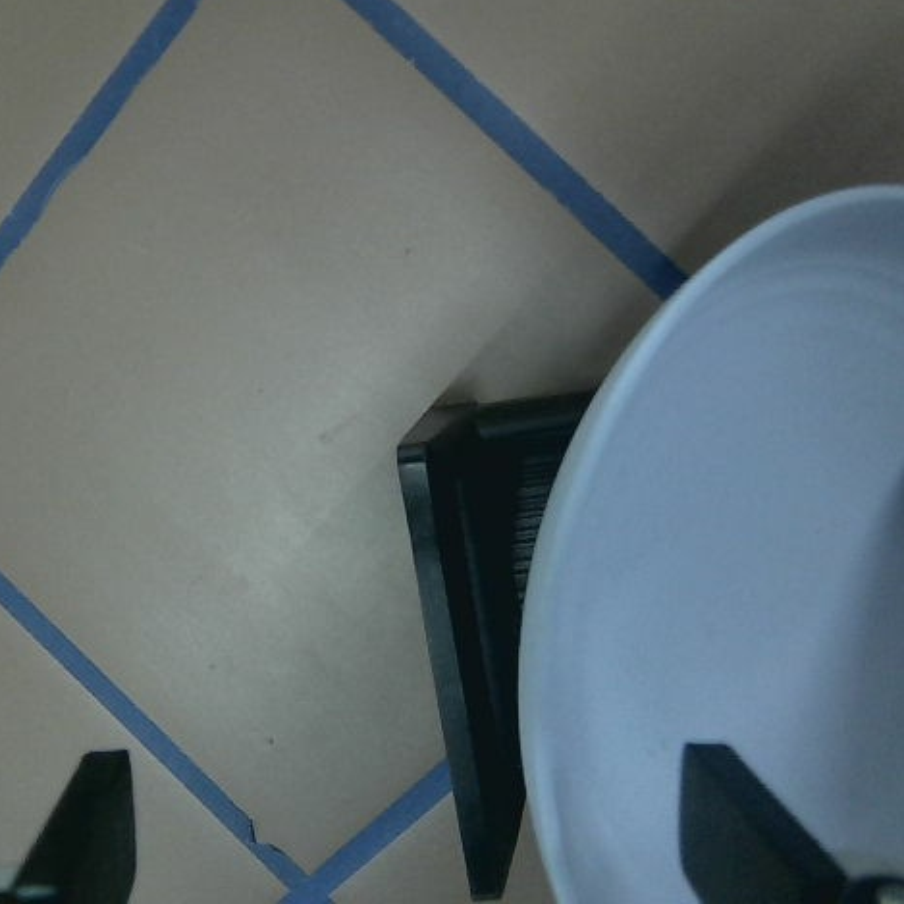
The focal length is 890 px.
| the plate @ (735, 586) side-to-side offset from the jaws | right: 8.5 centimeters |
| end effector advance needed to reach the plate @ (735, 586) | 5.9 centimeters |
